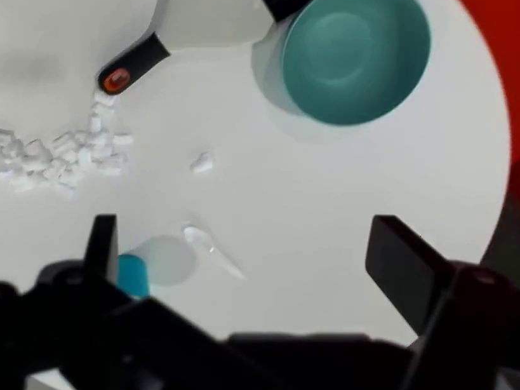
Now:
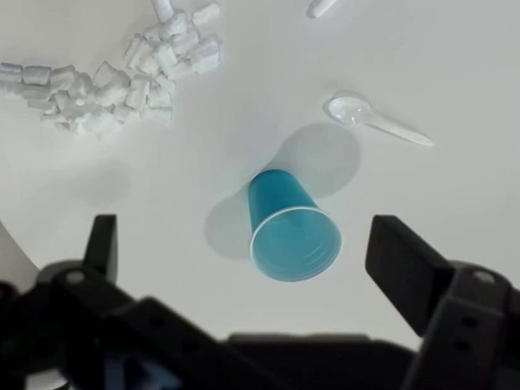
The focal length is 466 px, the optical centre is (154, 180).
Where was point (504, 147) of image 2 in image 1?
[286, 296]
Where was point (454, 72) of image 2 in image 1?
[269, 238]
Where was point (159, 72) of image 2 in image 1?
[75, 162]
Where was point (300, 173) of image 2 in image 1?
[150, 264]
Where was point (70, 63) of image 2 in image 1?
[12, 129]
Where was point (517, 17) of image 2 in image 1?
[315, 221]
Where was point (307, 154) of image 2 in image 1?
[159, 254]
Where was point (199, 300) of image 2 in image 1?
hidden
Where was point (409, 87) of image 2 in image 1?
[239, 237]
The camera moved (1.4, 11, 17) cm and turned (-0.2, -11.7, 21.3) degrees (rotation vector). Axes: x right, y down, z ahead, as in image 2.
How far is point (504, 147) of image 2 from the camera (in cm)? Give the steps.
Same point in image 1: (286, 296)
Lens distortion: small
Without the rotation = (286, 296) rotated by (0.2, 11.7, -21.3) degrees = (432, 225)
Disparity in y = 225 - 147 = 78 px
Pixels from centre = 225 - 180 = 45 px
Depth = (focal length * move down - pixels from centre * move ahead) / disparity = (466 * 11 - 45 * 17) / 78 = (5126 - 765) / 78 = 4361 / 78 = 55.9 cm
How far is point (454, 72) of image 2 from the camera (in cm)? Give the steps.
Same point in image 1: (269, 238)
Lens distortion: small
Without the rotation = (269, 238) rotated by (0.2, 11.7, -21.3) degrees = (389, 173)
Disparity in y = 173 - 72 = 101 px
Pixels from centre = 173 - 180 = -7 px
Depth = (focal length * move down - pixels from centre * move ahead) / disparity = (466 * 11 - (-7) * 17) / 101 = (5126 - (-119)) / 101 = 5245 / 101 = 51.9 cm
